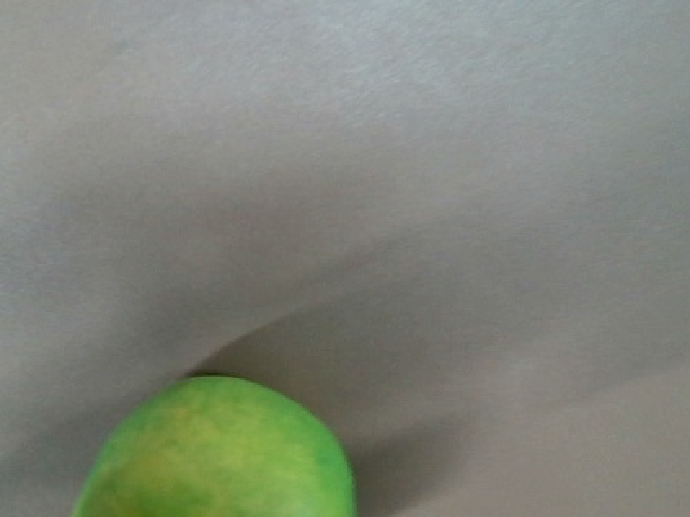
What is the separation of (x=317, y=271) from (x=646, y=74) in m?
0.107

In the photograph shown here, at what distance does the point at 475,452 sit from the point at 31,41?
0.185 metres

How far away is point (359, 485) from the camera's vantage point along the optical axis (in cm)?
21.2

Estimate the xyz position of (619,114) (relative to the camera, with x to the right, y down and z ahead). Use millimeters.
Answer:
(77, -40, 189)

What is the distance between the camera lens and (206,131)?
18.1 cm

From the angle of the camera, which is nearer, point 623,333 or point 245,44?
point 245,44

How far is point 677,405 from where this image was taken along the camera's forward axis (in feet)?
0.696

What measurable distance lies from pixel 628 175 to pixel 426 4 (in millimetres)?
77

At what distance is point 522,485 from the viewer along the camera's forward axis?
0.216m

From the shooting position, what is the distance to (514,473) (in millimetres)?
214

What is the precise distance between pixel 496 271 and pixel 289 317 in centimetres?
6.5

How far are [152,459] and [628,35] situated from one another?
0.169 m

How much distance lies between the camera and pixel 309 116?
0.599 ft

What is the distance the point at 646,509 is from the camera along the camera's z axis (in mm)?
221

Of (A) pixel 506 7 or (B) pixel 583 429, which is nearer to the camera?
(A) pixel 506 7

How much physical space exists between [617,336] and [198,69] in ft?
0.495

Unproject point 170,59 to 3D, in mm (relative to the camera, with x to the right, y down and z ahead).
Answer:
(-49, -55, 176)

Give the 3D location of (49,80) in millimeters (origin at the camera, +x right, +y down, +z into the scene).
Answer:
(-83, -50, 175)

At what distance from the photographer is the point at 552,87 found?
7.31 inches

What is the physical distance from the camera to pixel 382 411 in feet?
0.675
